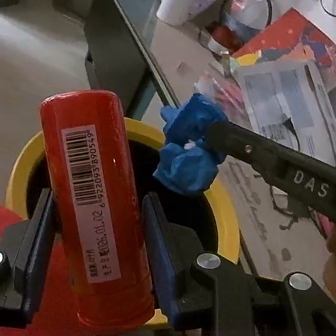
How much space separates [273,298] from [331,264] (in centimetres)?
11.3

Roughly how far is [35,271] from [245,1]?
1117mm

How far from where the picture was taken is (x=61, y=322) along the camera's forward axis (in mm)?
172

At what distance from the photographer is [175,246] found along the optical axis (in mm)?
94

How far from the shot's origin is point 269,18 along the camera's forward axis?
2.943 feet

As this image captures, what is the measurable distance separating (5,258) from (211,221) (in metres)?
0.35

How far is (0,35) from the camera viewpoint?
1.24 meters

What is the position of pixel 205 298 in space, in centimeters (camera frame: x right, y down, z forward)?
(1.1, 3.5, 7.8)

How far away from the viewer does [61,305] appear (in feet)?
0.58

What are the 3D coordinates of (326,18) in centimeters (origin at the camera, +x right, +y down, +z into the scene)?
(47.4, -38.6, 73.1)

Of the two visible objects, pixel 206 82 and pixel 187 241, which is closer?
pixel 187 241

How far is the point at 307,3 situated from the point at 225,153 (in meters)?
0.83

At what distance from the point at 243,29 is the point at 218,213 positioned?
79.8 cm

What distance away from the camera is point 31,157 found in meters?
0.31

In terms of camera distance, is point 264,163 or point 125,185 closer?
point 125,185

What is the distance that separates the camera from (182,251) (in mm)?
94

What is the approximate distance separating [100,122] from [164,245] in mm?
48

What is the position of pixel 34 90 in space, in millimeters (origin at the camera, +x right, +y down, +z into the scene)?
(-518, -301, 1120)

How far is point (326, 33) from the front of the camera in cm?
73.9

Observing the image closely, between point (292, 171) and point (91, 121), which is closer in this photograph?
point (91, 121)

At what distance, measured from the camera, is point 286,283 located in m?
0.08

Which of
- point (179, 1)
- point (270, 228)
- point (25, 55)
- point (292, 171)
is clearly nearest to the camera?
point (292, 171)

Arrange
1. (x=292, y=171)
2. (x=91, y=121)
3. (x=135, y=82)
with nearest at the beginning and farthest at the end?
(x=91, y=121), (x=292, y=171), (x=135, y=82)
